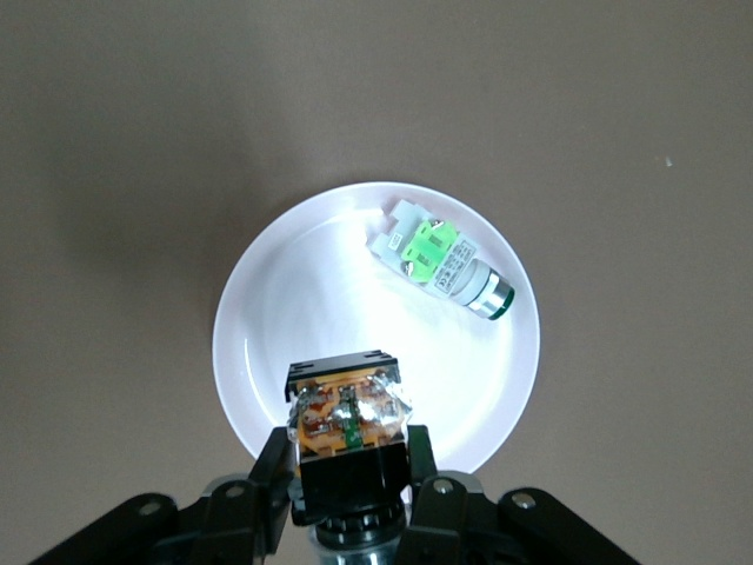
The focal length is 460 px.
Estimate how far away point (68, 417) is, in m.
0.243
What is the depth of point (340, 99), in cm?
25.0
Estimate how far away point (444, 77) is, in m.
0.258
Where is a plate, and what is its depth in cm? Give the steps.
Location: (307, 294)
Edge pixels: (218, 312), (539, 334)
Size in the image = √((539 − 218)² + (334 − 312)²) = 322 px
Actual size ≈ 18.0 cm
Distance from the camera = focal length × actual size ÷ size in the image = 460 × 18.0 ÷ 322 = 25.7 cm
